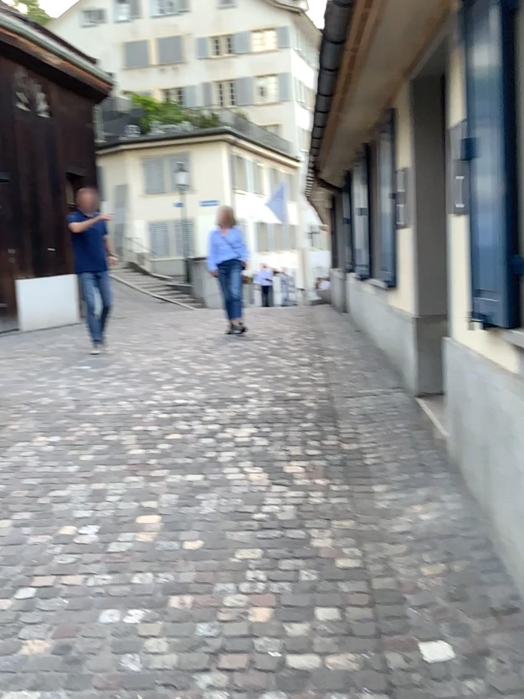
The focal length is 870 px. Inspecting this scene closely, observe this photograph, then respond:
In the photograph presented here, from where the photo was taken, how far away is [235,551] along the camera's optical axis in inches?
136

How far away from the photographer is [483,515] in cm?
341

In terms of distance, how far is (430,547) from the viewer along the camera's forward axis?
335cm

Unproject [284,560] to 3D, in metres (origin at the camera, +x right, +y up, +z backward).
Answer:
(0.09, -0.80, -3.35)

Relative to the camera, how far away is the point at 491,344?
2.95m

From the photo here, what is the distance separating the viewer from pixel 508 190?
2.81m

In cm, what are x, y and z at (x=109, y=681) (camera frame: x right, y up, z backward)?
(-45, -97, -257)

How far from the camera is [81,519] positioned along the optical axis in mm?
3869

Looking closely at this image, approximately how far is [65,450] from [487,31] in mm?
3234

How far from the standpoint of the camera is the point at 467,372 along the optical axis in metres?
3.61

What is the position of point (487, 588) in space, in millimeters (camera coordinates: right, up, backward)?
(757, -801, -2972)

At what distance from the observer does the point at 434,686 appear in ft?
8.13

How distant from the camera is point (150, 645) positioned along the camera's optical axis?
9.09 ft
